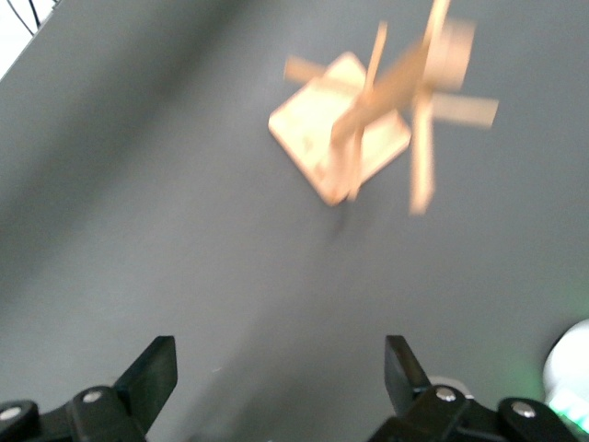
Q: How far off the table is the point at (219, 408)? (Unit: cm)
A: roughly 0.0cm
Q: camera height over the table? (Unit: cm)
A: roughly 55.4cm
